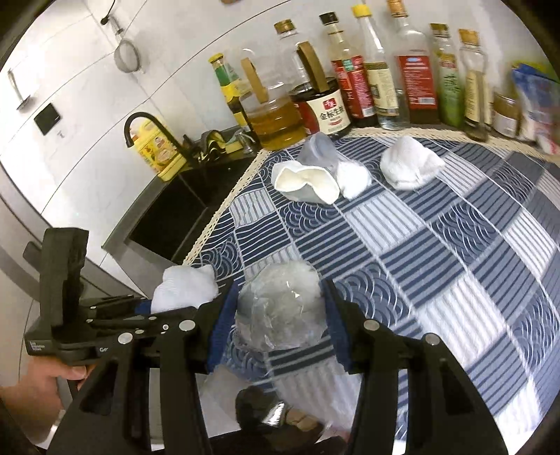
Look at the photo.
Q1. How far apart, point to point, are the surface at column 251, row 255 and the surface at column 142, row 176?
A1. Close to 662 mm.

Q2. Is the surface at column 314, row 102 less than 700 mm out from the lens?
A2. Yes.

Q3. For the surface at column 214, row 100 and the surface at column 251, row 255, how much farther from the camera is the first?
A3. 255 mm behind.

